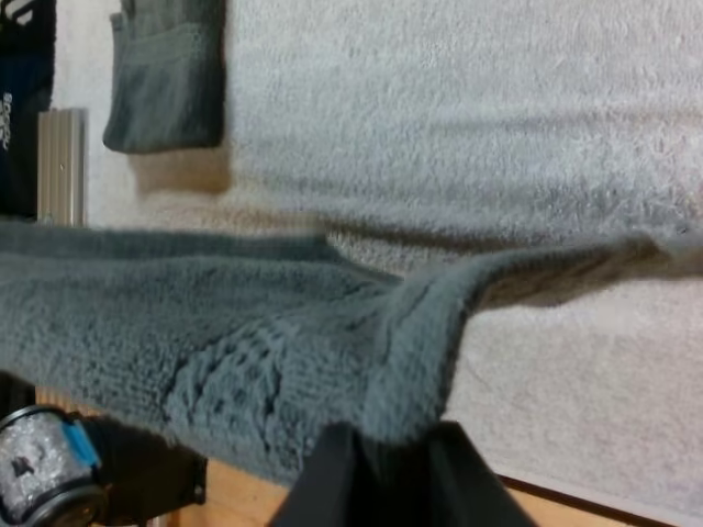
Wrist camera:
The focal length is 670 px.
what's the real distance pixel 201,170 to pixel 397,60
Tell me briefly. 20.9 centimeters or so.
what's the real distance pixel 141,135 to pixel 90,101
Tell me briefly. 11.1 centimeters or so.
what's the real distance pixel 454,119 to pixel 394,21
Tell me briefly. 7.4 centimeters or so.
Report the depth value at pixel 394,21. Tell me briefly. Estimated at 40.8 centimeters.
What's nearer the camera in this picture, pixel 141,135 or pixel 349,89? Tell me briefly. That would be pixel 349,89.
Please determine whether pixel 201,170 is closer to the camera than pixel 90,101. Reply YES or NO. YES
